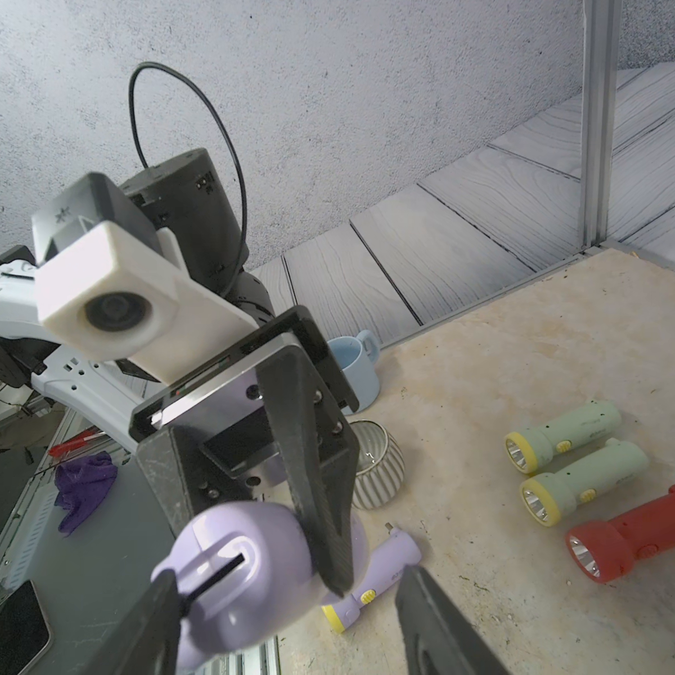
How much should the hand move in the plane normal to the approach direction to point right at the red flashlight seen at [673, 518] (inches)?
13.1in to the right, 6.9in down
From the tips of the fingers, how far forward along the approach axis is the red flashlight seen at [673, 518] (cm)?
roughly 17.9cm
